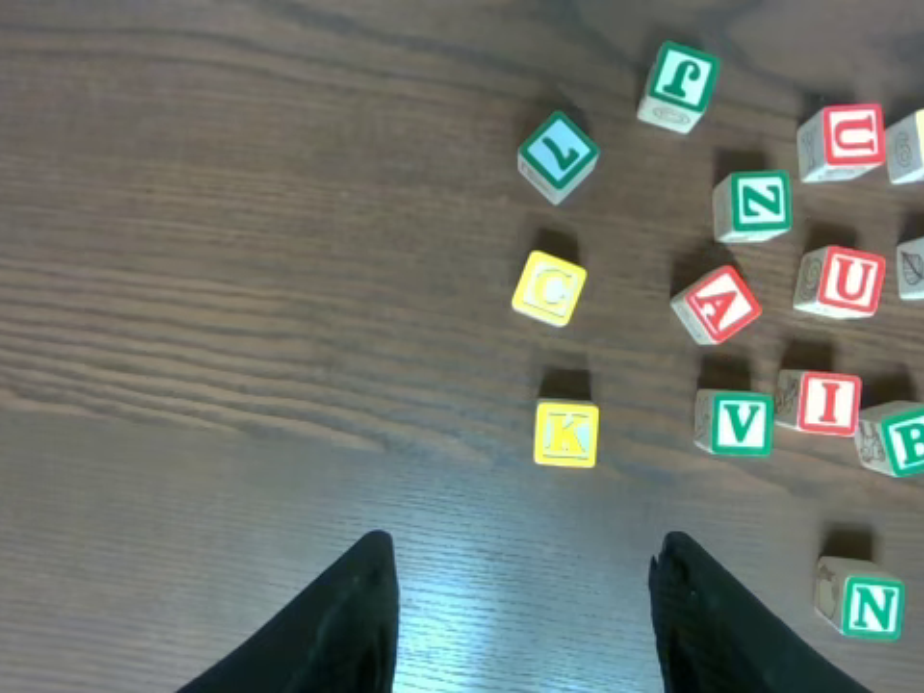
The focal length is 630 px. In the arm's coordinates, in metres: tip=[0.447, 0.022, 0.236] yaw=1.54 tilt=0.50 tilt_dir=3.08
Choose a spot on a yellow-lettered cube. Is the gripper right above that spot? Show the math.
Yellow-lettered cube: pixel (551, 278)
Where the gripper would land: (510, 431)
Offset right in the picture ≈ 0.019 m
Offset up in the picture ≈ 0.078 m
Picture right, in the arm's axes = (cos(yaw), sin(yaw)) = (cos(1.54), sin(1.54)) = (0.031, 1.000)
Picture up, in the arm's axes = (-sin(yaw), cos(yaw)) = (-1.000, 0.031)
Move = offset right × picture right + offset up × picture up = 0.019 × (0.031, 1.000) + 0.078 × (-1.000, 0.031) = (-0.077, 0.021) m
New position = tip + move = (0.447, 0.022) + (-0.077, 0.021) = (0.370, 0.043) m
Distance to move = √((-0.077)² + 0.021²) = 0.080 m
Lined up (within 0.02 m)? 0.080 ≥ 0.02, so no
